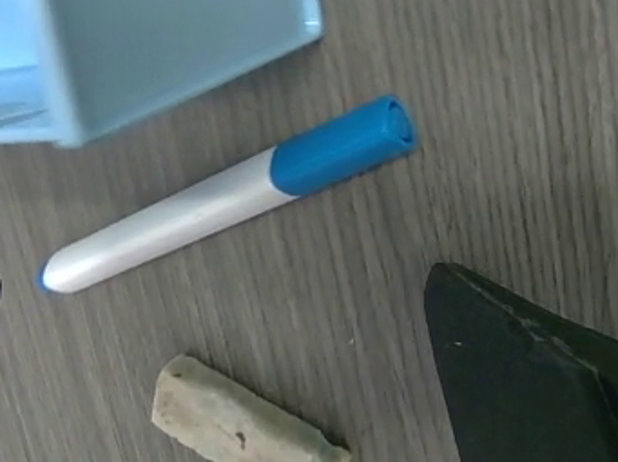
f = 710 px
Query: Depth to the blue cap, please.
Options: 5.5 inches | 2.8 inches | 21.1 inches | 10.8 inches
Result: 5.5 inches
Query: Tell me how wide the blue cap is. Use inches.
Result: 0.5 inches.
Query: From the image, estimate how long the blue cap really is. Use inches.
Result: 1.3 inches.
